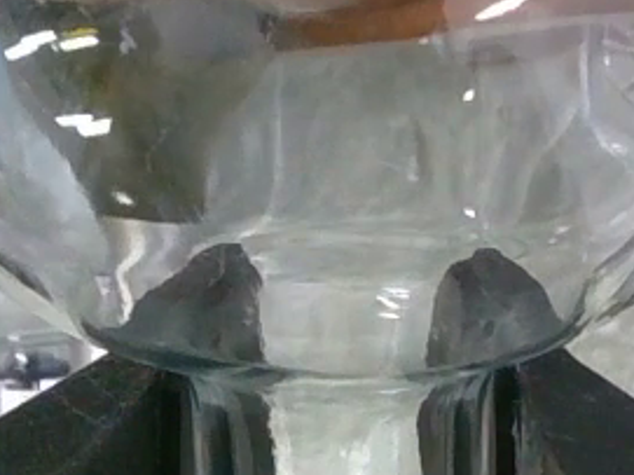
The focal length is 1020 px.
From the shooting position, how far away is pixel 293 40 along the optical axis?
73 mm

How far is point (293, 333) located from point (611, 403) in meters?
0.030

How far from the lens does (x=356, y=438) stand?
101 millimetres

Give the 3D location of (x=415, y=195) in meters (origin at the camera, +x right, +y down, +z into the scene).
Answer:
(0.008, -0.003, 0.080)

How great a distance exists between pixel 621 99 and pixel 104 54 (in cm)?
4.0

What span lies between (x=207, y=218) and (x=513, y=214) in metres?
0.025

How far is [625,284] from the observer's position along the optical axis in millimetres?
90

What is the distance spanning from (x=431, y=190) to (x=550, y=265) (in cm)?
1.3

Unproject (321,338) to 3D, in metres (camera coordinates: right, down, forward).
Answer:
(0.001, 0.008, 0.087)

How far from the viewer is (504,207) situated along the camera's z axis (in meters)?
0.081

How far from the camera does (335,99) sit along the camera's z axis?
0.076 meters

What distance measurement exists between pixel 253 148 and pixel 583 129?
0.085ft

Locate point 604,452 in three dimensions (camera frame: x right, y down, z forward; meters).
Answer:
(0.022, 0.017, 0.079)

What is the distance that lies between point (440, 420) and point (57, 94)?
49 millimetres

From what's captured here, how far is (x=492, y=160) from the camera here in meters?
0.079

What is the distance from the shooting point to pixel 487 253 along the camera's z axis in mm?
83

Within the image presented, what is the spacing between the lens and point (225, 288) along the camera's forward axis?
85 millimetres

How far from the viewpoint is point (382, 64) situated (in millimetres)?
74
